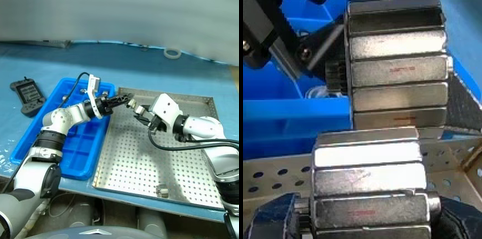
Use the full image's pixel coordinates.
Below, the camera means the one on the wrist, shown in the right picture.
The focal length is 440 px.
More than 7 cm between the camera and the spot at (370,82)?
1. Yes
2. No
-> 1.
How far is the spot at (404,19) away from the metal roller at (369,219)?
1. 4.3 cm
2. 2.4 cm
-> 1.
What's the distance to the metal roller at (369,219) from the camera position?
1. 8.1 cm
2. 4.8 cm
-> 1.
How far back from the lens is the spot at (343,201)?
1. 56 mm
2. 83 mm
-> 2.
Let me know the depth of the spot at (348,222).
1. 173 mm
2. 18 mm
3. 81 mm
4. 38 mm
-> 3.
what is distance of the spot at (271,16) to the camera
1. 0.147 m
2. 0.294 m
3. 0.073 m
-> 1.
